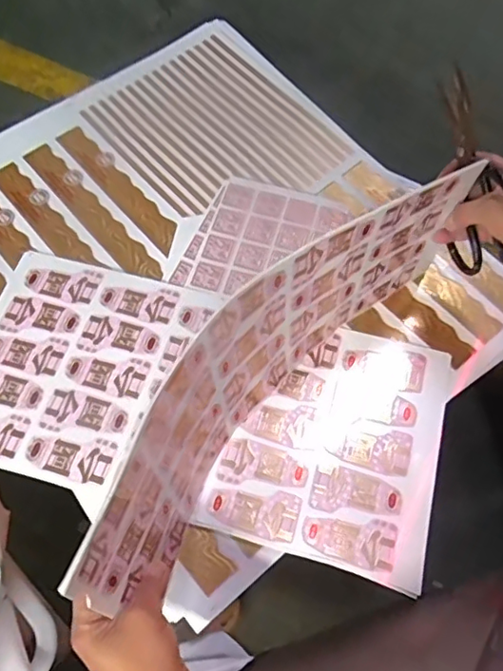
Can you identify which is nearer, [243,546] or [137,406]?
[243,546]

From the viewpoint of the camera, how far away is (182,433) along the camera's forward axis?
0.44 metres

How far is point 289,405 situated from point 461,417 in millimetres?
594

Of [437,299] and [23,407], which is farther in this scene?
[437,299]

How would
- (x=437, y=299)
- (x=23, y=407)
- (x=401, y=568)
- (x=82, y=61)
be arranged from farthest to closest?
(x=82, y=61) → (x=437, y=299) → (x=23, y=407) → (x=401, y=568)

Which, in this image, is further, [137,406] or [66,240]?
[66,240]

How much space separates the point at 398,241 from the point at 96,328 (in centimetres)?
32.9

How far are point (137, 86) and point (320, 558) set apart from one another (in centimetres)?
64.9

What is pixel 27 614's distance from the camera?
665mm

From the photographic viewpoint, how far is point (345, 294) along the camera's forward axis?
0.56 metres

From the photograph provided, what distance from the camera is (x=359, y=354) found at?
0.61 m

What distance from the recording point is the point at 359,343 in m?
0.61

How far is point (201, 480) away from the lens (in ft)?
1.79

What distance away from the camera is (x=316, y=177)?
0.73m

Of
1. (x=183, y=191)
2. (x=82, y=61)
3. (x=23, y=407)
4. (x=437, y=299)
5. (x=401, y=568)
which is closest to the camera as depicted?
(x=401, y=568)

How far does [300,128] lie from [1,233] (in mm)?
402

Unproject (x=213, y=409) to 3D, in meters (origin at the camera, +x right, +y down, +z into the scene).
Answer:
(-0.033, 0.064, 0.485)

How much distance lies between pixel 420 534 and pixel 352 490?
0.241ft

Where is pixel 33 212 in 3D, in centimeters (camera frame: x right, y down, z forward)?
(-26.5, -14.9, 68.5)

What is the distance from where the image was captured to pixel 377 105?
1.55 m

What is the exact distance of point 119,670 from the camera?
361mm

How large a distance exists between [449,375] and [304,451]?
0.591ft

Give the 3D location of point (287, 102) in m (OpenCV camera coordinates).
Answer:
(0.049, -0.315, 0.769)
